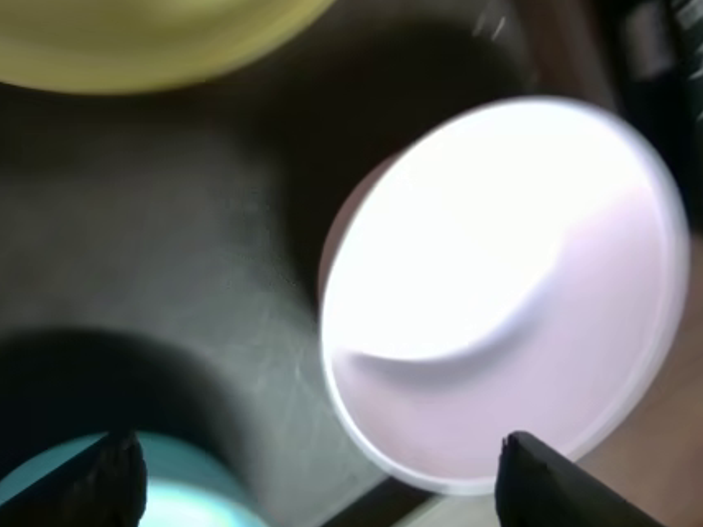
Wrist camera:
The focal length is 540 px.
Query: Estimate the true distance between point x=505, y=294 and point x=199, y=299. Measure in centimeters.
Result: Point x=505, y=294 and point x=199, y=299 sit about 11.9 cm from each other.
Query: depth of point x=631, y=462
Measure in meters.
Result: Point x=631, y=462 is at a depth of 0.270 m.
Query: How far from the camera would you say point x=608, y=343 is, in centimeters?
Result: The depth of point x=608, y=343 is 20.4 cm.
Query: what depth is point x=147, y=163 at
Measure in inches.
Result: Measured from the camera, point x=147, y=163 is 6.5 in away.
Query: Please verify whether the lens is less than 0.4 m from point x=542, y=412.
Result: yes
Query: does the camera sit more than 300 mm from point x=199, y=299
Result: no
